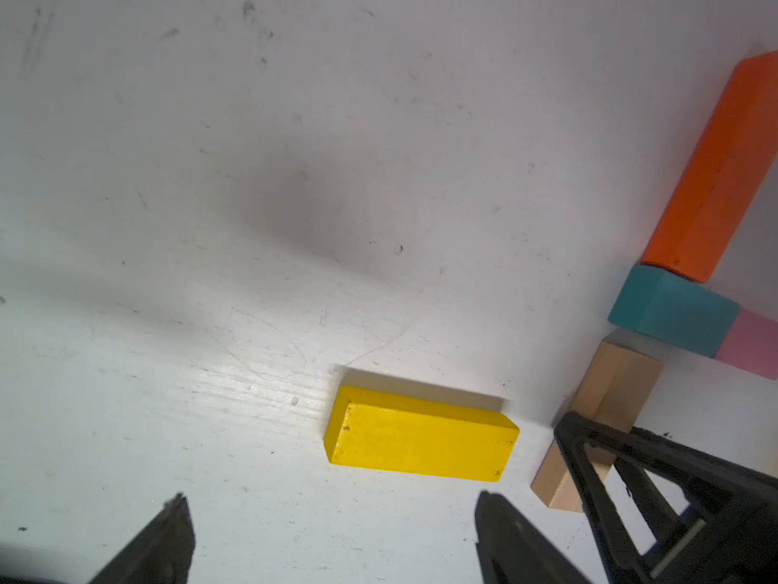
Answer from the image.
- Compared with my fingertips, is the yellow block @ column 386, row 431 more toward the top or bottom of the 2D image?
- The yellow block @ column 386, row 431 is closer to the top edge than the fingertips.
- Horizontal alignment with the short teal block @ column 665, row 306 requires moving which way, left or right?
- The answer is right.
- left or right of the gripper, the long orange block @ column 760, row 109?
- For the long orange block @ column 760, row 109, it's right.
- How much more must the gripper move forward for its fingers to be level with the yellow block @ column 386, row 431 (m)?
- Roughly 0.056 meters ahead of the tips.
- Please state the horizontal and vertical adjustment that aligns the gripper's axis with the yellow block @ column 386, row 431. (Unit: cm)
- The gripper should go 1.9 centimeters to the right and 2.7 centimeters down.
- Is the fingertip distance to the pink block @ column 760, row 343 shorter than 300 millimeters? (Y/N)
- Y.
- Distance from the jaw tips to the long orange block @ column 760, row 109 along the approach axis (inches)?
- Approx. 4.3 inches.
